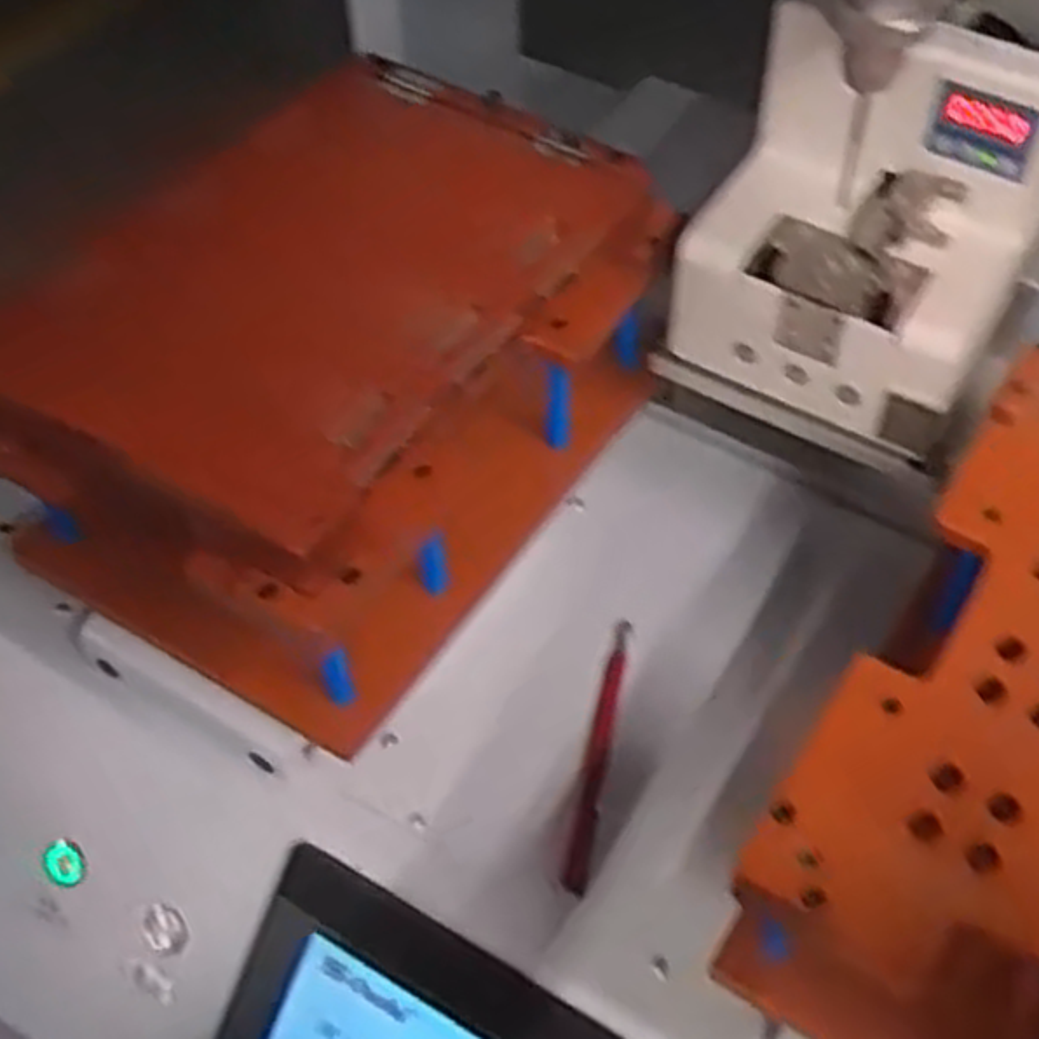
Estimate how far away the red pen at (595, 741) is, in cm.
58.2
